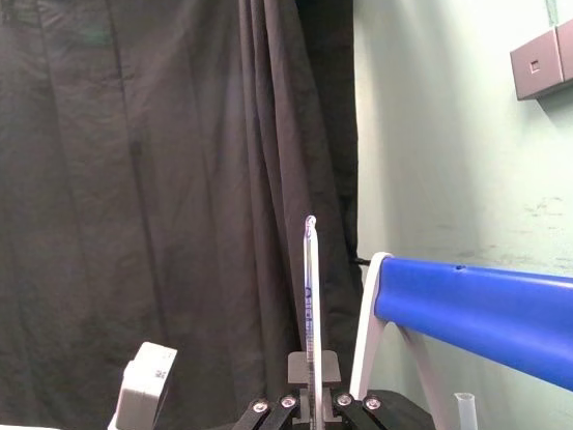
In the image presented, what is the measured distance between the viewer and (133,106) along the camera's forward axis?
1129mm

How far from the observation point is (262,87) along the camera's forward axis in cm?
96.1

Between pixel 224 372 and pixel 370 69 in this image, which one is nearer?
pixel 224 372

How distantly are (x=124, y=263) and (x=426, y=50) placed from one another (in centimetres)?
94.9

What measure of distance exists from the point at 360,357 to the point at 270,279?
0.510 metres

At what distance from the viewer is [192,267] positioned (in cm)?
112.6

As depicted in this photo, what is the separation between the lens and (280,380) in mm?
971

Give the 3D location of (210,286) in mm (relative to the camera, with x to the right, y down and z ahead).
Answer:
(-209, 197, 1126)

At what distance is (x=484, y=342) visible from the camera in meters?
0.319

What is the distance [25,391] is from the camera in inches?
43.23

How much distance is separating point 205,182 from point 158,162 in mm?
143

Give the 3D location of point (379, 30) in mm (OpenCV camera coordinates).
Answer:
(262, -520, 1145)

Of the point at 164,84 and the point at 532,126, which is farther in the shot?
the point at 164,84

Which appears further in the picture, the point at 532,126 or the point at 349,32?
the point at 349,32

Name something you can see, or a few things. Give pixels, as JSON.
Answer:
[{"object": "thermometer", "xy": [312, 304]}]

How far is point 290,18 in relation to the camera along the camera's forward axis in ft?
3.037

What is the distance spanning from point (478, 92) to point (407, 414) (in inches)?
24.65

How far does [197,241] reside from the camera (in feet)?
3.704
